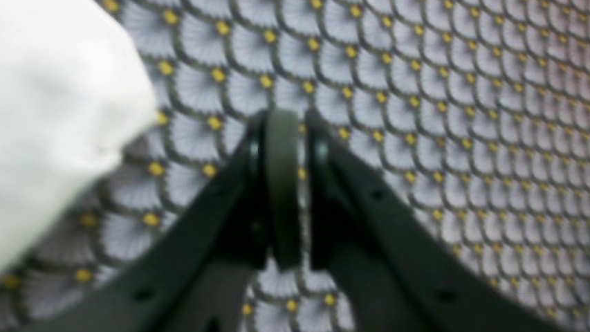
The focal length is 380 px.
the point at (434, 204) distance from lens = 27.8 cm
